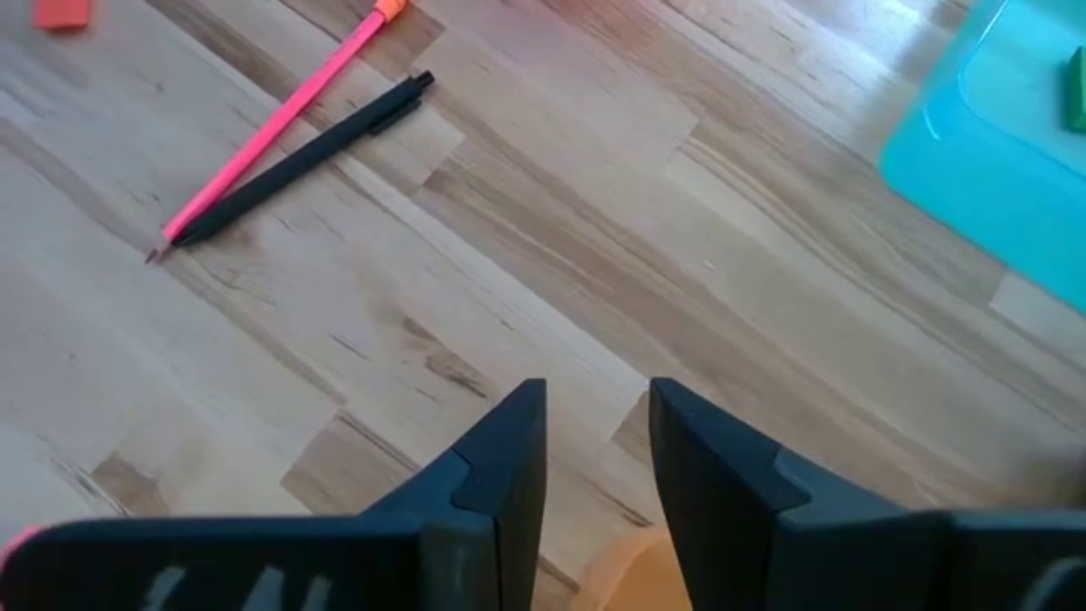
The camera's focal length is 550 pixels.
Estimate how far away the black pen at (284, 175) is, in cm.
26.3
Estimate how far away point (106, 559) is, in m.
0.035
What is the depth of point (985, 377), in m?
0.262
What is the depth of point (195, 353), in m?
0.242
